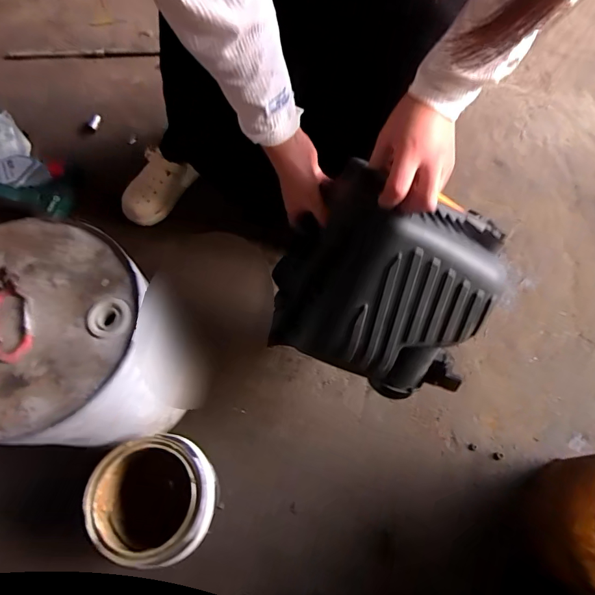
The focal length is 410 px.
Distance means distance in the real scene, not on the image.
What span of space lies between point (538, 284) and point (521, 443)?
34.2 cm

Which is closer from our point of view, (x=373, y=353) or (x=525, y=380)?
(x=373, y=353)

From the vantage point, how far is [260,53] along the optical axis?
15.11 inches

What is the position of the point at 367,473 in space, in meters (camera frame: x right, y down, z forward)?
(0.126, 0.319, 0.736)

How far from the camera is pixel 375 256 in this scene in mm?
446

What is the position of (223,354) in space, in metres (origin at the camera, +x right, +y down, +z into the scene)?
(-0.149, 0.115, 0.824)

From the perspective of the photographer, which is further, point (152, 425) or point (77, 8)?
point (77, 8)

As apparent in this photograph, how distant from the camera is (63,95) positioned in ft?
3.406

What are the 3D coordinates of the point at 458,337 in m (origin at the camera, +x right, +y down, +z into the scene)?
(0.195, 0.048, 0.493)

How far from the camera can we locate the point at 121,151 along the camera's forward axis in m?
0.986

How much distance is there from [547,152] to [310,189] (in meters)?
0.891

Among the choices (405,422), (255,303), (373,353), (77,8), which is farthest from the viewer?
(77,8)

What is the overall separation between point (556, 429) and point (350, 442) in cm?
39.4

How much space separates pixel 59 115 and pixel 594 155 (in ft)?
4.418

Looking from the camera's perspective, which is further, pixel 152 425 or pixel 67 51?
pixel 67 51

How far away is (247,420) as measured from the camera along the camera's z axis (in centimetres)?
74.6

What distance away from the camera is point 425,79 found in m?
0.404

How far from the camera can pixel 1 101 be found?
1.006 metres

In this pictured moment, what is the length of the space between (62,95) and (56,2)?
0.370 meters

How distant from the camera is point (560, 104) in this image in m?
1.107

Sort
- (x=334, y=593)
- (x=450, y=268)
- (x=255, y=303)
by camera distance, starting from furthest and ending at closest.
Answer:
(x=255, y=303) > (x=334, y=593) > (x=450, y=268)

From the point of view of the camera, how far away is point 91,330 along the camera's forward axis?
1.540 feet

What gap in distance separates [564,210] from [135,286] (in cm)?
98.4
